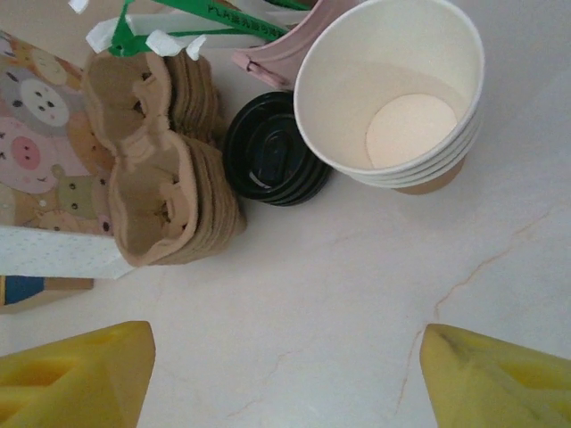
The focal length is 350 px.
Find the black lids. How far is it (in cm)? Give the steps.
Pixel: (272, 152)
Edges: (244, 106), (295, 204)
Apparent size = √((295 - 244)² + (204 - 106)²) = 110 px
Physical size ≈ 9.7 cm
Depth = focal length · physical size / apparent size = 350 · 9.7 / 110 = 30.9 cm
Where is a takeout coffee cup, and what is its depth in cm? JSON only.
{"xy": [393, 99], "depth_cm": 24.2}
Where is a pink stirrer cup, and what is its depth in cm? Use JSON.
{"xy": [294, 40], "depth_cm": 22.3}
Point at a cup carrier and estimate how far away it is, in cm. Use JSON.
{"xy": [161, 187], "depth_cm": 33.3}
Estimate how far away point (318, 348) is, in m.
0.297
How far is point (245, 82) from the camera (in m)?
0.376
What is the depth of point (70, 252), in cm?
31.6
